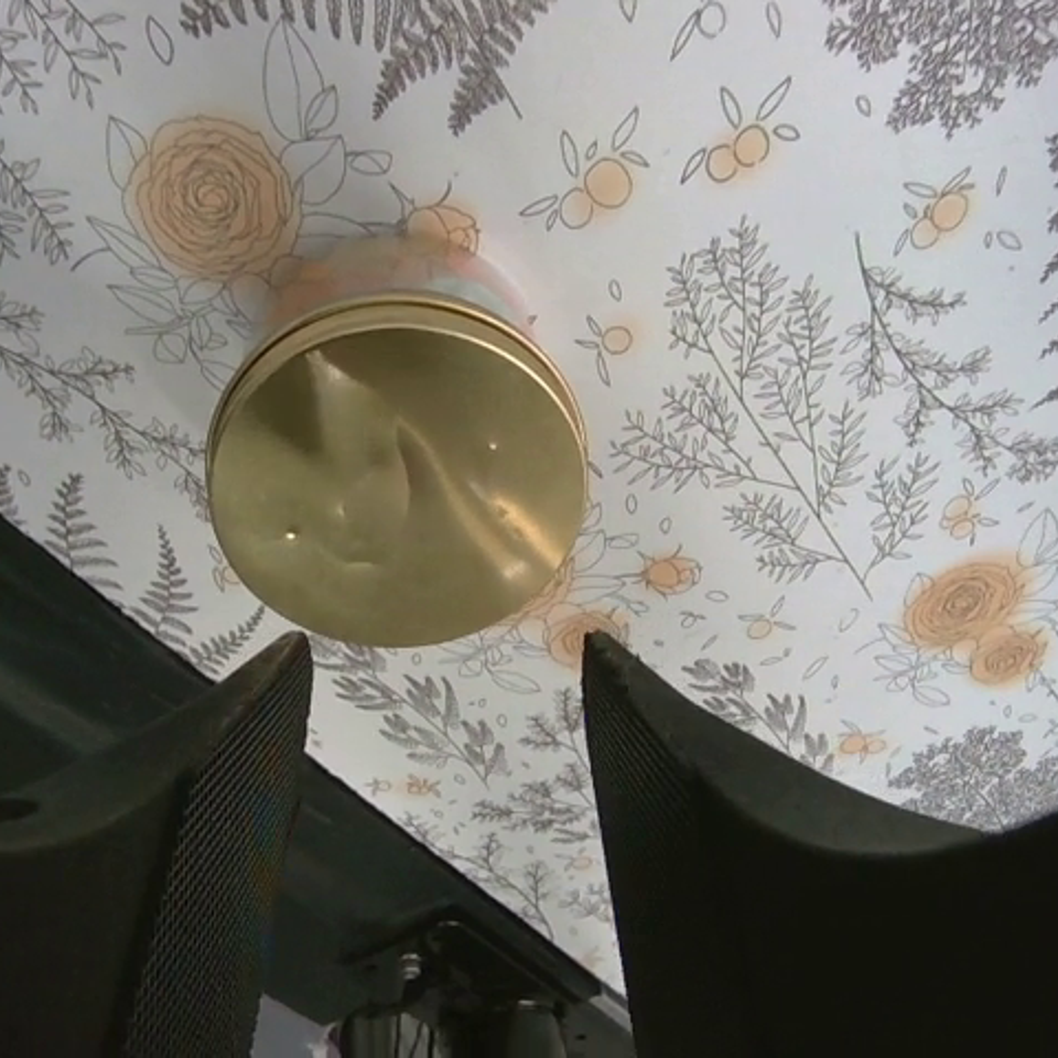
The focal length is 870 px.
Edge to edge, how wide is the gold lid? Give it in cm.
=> 7.9 cm
